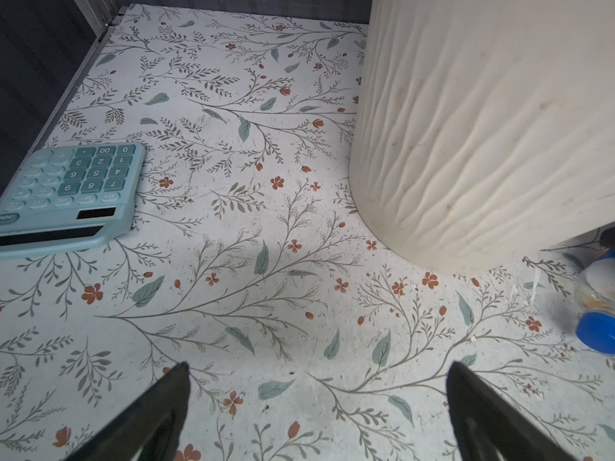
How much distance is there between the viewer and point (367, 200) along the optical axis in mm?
259

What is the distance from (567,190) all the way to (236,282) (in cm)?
25.1

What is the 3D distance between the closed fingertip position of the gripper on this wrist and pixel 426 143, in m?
0.136

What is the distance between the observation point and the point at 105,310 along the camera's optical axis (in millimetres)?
247

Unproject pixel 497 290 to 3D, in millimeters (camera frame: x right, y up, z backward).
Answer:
(197, -58, -260)

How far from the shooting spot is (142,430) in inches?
2.80

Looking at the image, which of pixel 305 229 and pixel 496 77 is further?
pixel 305 229

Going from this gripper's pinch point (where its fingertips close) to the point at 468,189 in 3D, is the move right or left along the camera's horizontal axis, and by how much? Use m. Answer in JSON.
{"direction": "right", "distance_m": 0.096}

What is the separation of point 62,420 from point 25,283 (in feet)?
0.416

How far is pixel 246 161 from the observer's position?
323 millimetres

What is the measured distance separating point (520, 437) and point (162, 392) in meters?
0.097

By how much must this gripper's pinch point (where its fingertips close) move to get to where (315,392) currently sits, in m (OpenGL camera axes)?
(0.005, -0.079, -0.128)

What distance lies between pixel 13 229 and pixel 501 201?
1.301 ft

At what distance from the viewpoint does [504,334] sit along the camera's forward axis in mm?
243

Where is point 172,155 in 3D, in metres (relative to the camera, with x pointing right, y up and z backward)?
(-0.163, 0.086, -0.323)

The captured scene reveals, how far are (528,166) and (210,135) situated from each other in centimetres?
32.9

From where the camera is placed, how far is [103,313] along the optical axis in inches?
9.68

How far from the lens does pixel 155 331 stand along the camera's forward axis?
24.0 centimetres

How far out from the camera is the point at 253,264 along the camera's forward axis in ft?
0.879

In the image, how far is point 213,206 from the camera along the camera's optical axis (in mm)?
295

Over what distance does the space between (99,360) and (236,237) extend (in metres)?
0.151

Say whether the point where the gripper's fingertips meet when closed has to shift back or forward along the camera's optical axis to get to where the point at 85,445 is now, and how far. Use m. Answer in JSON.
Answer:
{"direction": "back", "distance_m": 0.031}

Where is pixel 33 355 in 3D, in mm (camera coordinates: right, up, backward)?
(-234, -100, -231)

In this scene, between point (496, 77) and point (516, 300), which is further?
point (516, 300)

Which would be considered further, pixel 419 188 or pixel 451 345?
pixel 451 345

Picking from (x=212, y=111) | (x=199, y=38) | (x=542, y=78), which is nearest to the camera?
(x=542, y=78)

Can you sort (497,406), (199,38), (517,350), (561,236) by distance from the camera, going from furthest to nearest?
(199,38)
(517,350)
(561,236)
(497,406)
